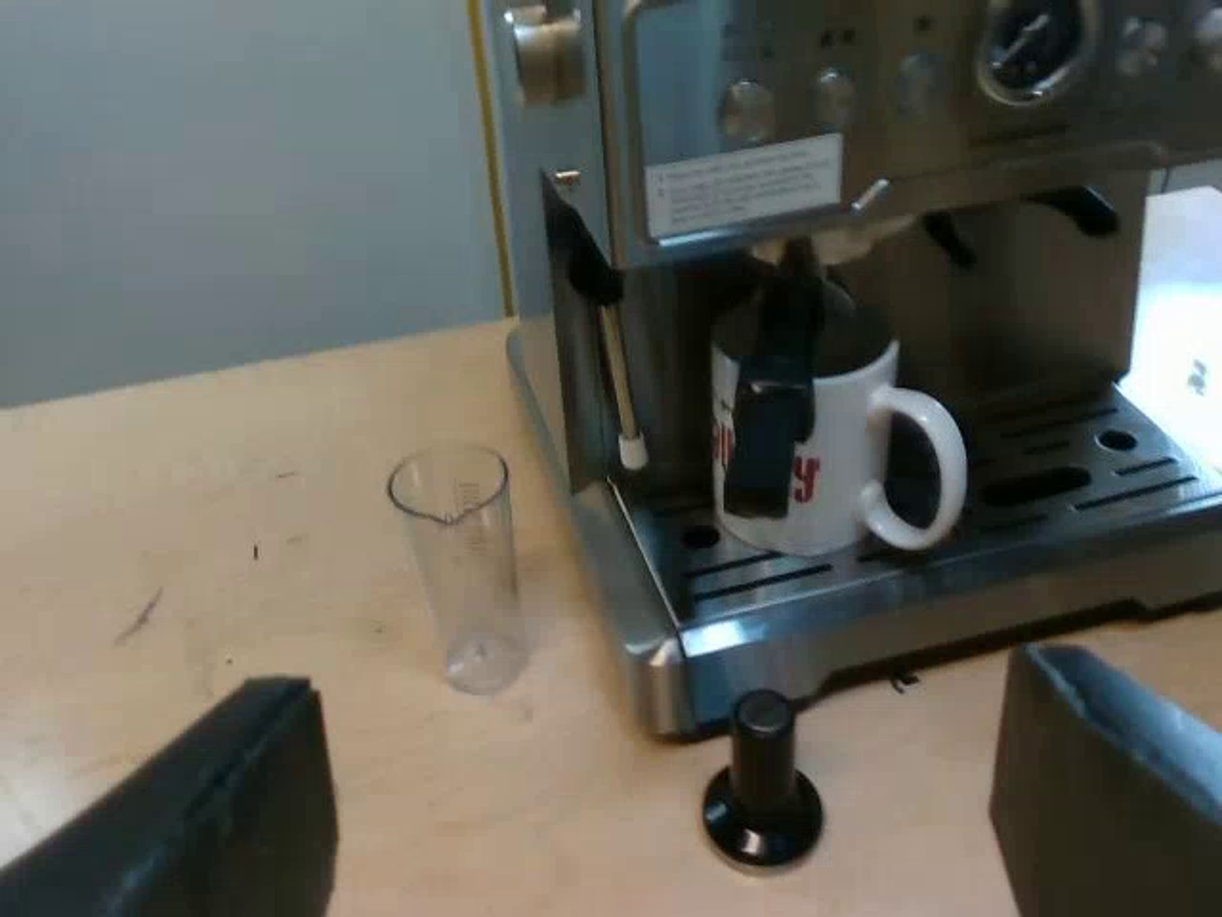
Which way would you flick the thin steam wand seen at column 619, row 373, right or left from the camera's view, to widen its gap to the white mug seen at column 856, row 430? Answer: left
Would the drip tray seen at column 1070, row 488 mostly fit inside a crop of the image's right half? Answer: yes
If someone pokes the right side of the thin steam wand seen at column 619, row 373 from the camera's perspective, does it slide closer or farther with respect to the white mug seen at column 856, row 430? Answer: farther
